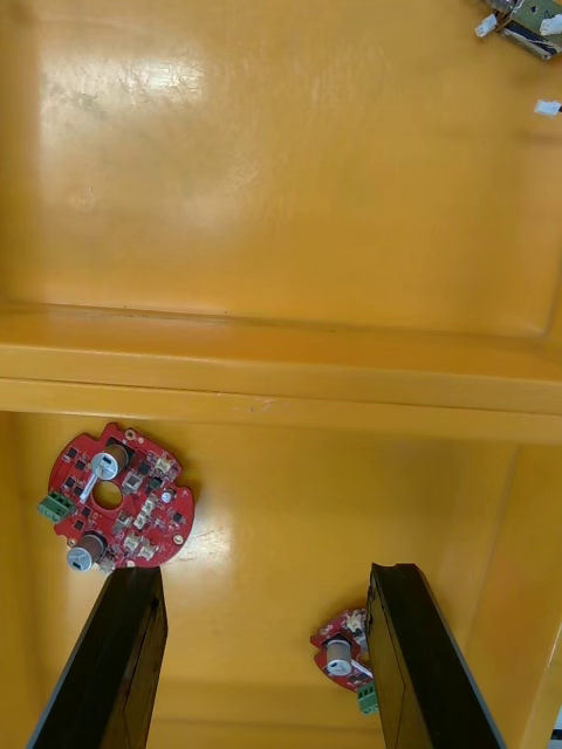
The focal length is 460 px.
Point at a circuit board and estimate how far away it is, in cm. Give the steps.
Position in the image: (152, 519)
Edges: (59, 455), (182, 545)
Size in the image = sqrt((182 - 59)**2 + (545 - 455)**2) = 152 px
Real size ~ 9.0 cm
Distance from the camera = focal length * real size / size in the image = 460 * 9.0 / 152 = 27.2 cm
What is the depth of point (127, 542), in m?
0.27
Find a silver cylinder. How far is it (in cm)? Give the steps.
Position in the image: (88, 550)
Edges: (78, 544), (95, 561)
Size in the image = sqrt((95 - 78)**2 + (561 - 544)**2) = 24 px
Real size ~ 1.4 cm
Distance from the camera = focal length * real size / size in the image = 460 * 1.4 / 24 = 26.8 cm
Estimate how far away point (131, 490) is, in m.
0.27
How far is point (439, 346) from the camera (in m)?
0.23
